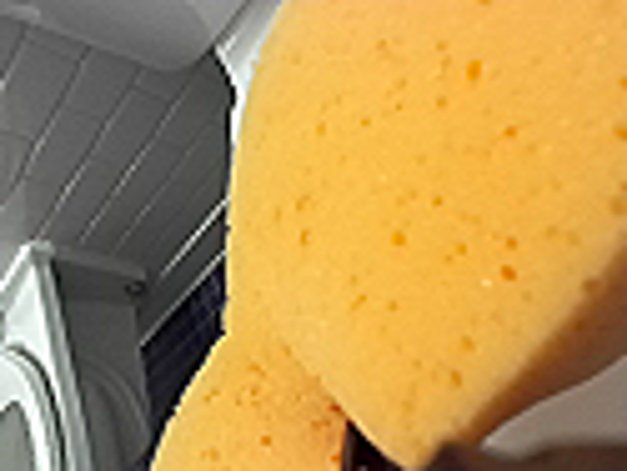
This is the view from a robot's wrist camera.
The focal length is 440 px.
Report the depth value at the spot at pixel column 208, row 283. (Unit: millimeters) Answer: About 1174mm from the camera.
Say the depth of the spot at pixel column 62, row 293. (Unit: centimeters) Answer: Close to 96cm.
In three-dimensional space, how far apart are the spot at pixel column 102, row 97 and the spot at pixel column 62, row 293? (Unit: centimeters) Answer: 48cm or so.
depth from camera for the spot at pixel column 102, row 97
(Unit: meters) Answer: Approximately 0.71m.
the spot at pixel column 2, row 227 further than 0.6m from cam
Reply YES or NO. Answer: YES
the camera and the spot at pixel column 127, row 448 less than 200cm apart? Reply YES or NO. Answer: YES
